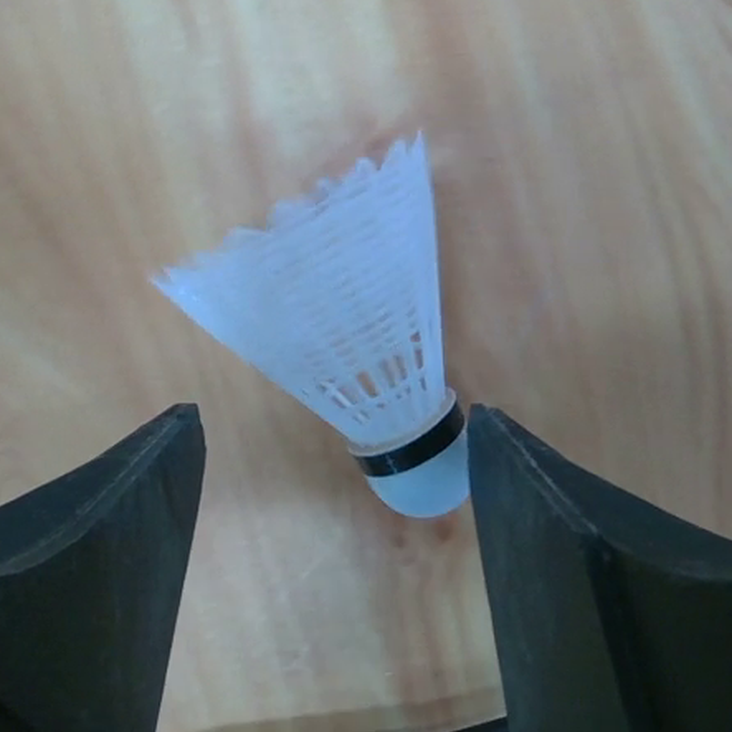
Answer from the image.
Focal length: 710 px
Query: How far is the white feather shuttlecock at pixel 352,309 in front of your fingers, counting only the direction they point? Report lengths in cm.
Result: 3.4 cm.
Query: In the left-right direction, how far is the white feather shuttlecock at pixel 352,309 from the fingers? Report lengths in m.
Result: Right by 0.010 m.
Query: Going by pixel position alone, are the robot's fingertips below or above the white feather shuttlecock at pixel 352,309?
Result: Below.
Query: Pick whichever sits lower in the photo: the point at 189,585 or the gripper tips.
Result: The point at 189,585.
